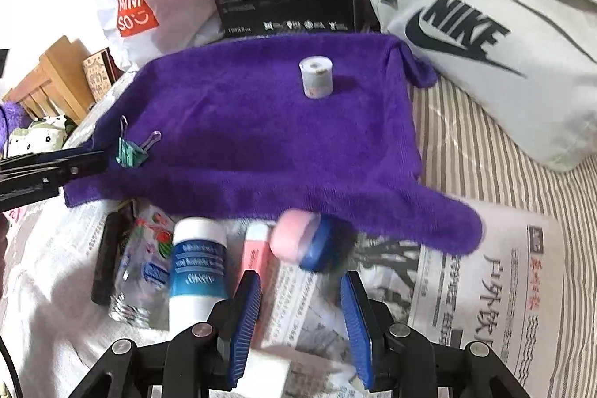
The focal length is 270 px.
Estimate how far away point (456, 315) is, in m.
0.13
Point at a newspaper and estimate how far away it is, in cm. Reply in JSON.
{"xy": [499, 294], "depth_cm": 13.1}
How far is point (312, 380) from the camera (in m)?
0.13
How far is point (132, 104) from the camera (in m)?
0.28
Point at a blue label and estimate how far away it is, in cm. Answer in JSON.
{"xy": [198, 260], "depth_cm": 14.4}
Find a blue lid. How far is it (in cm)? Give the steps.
Location: (318, 255)
Edges: (310, 271), (334, 216)
Span in pixels = sqrt((334 - 310)^2 + (271 - 216)^2) = 60 px
Physical span: about 3.5 cm
Depth = focal length * physical span / span in pixels = 270 * 3.5 / 60 = 15.8 cm
